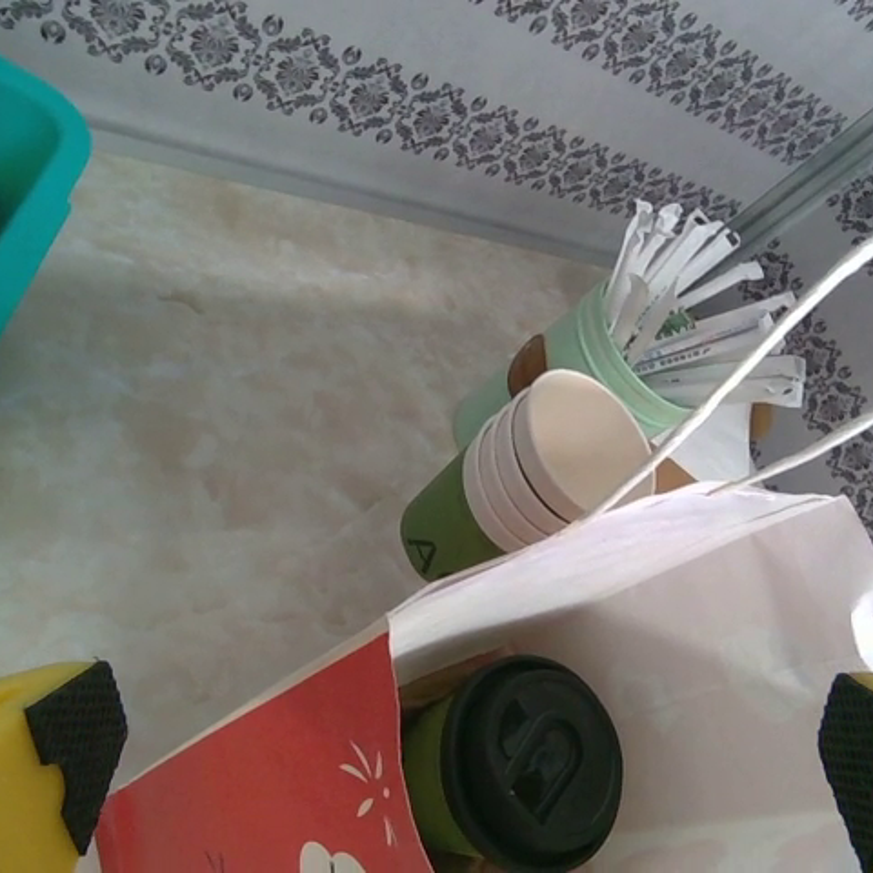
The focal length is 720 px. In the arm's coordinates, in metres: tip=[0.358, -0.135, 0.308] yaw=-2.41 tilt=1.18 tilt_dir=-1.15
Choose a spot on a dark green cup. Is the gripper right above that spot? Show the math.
Dark green cup: pixel (444, 541)
Where the gripper would land: (48, 866)
Offset right in the image ~ 0.145 m
Offset up in the image ~ 0.166 m
Image right, in the arm's axes = (cos(yaw), sin(yaw)) = (cos(-2.41), sin(-2.41)) = (-0.744, -0.668)
Image up, in the arm's axes = (-sin(yaw), cos(yaw)) = (0.668, -0.744)
Move = offset right * image right + offset up * image up = 0.145 * (-0.744, -0.668) + 0.166 * (0.668, -0.744) = (0.003, -0.220) m
New position = tip + move = (0.358, -0.135) + (0.003, -0.220) = (0.361, -0.355) m
Distance to move = sqrt(0.003**2 + (-0.220)**2) = 0.220 m
Lined up (within 0.02 m)? 0.220 >= 0.02, so no
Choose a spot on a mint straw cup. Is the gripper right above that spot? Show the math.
Mint straw cup: pixel (577, 344)
Where the gripper would land: (48, 866)
Offset right in the image ~ 0.186 m
Offset up in the image ~ 0.281 m
Image right, in the arm's axes = (cos(yaw), sin(yaw)) = (cos(-2.41), sin(-2.41)) = (-0.744, -0.668)
Image up, in the arm's axes = (-sin(yaw), cos(yaw)) = (0.668, -0.744)
Move = offset right * image right + offset up * image up = 0.186 * (-0.744, -0.668) + 0.281 * (0.668, -0.744) = (0.049, -0.333) m
New position = tip + move = (0.358, -0.135) + (0.049, -0.333) = (0.407, -0.468) m
Distance to move = sqrt(0.049**2 + (-0.333)**2) = 0.337 m
Lined up (within 0.02 m)? 0.337 >= 0.02, so no
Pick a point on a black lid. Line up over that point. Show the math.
Black lid: pixel (533, 759)
Where the gripper would land: (48, 866)
Offset right in the image ~ 0.149 m
Offset up in the image ~ 0.038 m
Image right, in the arm's axes = (cos(yaw), sin(yaw)) = (cos(-2.41), sin(-2.41)) = (-0.744, -0.668)
Image up, in the arm's axes = (-sin(yaw), cos(yaw)) = (0.668, -0.744)
Move = offset right * image right + offset up * image up = 0.149 * (-0.744, -0.668) + 0.038 * (0.668, -0.744) = (-0.085, -0.128) m
New position = tip + move = (0.358, -0.135) + (-0.085, -0.128) = (0.273, -0.263) m
Distance to move = sqrt((-0.085)**2 + (-0.128)**2) = 0.154 m
Lined up before moving (within 0.02 m)? 0.154 >= 0.02, so no
